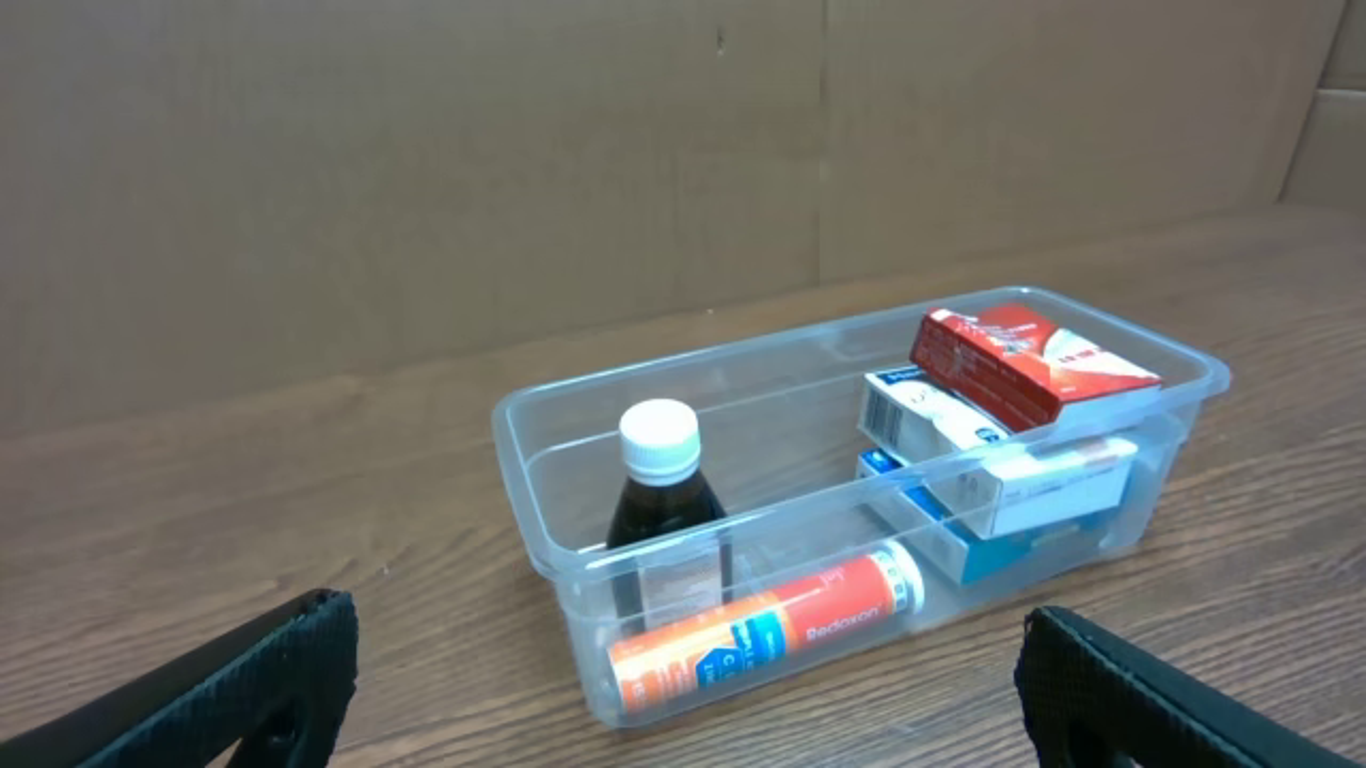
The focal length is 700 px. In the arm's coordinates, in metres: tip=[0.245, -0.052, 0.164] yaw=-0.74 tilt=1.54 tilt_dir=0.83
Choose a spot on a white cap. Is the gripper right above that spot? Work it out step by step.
White cap: at (662, 444)
Going straight down, the gripper lands: below the picture
Error right in the picture: about -0.010 m
Error up in the picture: about 0.146 m
Picture right, in the arm's axes = (cos(yaw), sin(yaw)) = (cos(-0.74), sin(-0.74)) = (0.738, -0.674)
Picture up, in the arm's axes = (-sin(yaw), cos(yaw)) = (0.674, 0.738)
Move = error right * picture right + error up * picture up = -0.010 * (0.738, -0.674) + 0.146 * (0.674, 0.738) = (0.091, 0.114) m
Goal = tip + move = (0.245, -0.052) + (0.091, 0.114) = (0.336, 0.062) m
Length of the move = sqrt(0.091^2 + 0.114^2) = 0.146 m
Lined up (within 0.02 m)? 0.146 >= 0.02, so no
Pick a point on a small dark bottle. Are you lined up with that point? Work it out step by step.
Small dark bottle: at (666, 504)
Going straight down, the gripper lands: below the picture
Error right in the picture: about -0.010 m
Error up in the picture: about 0.146 m
Picture right, in the arm's axes = (cos(yaw), sin(yaw)) = (cos(-0.74), sin(-0.74)) = (0.738, -0.674)
Picture up, in the arm's axes = (-sin(yaw), cos(yaw)) = (0.674, 0.738)
Move = error right * picture right + error up * picture up = -0.010 * (0.738, -0.674) + 0.146 * (0.674, 0.738) = (0.091, 0.114) m
Goal = tip + move = (0.245, -0.052) + (0.091, 0.114) = (0.336, 0.062) m
Length of the move = sqrt(0.091^2 + 0.114^2) = 0.146 m
Lined up (within 0.02 m)? 0.146 >= 0.02, so no
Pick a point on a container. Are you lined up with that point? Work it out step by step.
Container: at (771, 387)
Going straight down, the gripper lands: below the picture
Error right in the picture: about 0.042 m
Error up in the picture: about 0.259 m
Picture right, in the arm's axes = (cos(yaw), sin(yaw)) = (cos(-0.74), sin(-0.74)) = (0.738, -0.674)
Picture up, in the arm's axes = (-sin(yaw), cos(yaw)) = (0.674, 0.738)
Move = error right * picture right + error up * picture up = 0.042 * (0.738, -0.674) + 0.259 * (0.674, 0.738) = (0.206, 0.163) m
Goal = tip + move = (0.245, -0.052) + (0.206, 0.163) = (0.451, 0.111) m
Length of the move = sqrt(0.206^2 + 0.163^2) = 0.263 m
Lined up (within 0.02 m)? 0.263 >= 0.02, so no
